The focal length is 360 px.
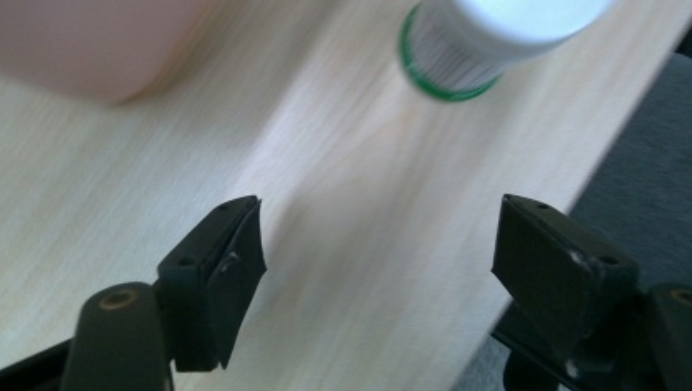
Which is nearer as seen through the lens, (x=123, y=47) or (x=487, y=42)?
(x=487, y=42)

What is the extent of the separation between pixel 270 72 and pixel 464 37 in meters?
0.069

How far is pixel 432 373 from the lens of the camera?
0.448 feet

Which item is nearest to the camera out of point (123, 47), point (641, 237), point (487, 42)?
point (487, 42)

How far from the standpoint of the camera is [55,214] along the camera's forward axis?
123mm

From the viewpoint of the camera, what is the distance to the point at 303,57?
12.8 centimetres

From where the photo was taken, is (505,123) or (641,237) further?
(641,237)

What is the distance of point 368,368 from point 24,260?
0.128 meters

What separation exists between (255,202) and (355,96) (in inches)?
2.28

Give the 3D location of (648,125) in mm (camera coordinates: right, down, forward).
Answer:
(177, -41, 210)

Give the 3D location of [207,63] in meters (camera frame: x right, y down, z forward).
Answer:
(-0.049, -0.046, 0.126)

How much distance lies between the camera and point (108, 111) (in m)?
0.124

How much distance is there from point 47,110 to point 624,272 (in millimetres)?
169

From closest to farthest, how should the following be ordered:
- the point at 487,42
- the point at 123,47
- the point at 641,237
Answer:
the point at 487,42 → the point at 123,47 → the point at 641,237

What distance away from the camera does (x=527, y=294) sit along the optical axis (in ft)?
0.280

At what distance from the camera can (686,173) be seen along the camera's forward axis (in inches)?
8.12

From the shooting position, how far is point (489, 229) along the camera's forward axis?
0.136 metres

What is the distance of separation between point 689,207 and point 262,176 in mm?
242

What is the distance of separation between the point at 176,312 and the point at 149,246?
0.230 feet

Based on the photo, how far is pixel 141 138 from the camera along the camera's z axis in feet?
0.410

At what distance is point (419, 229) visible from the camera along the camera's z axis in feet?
0.438

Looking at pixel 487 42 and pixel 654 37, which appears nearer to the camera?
pixel 487 42

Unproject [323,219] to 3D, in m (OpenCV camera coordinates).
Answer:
(-0.008, 0.009, 0.131)
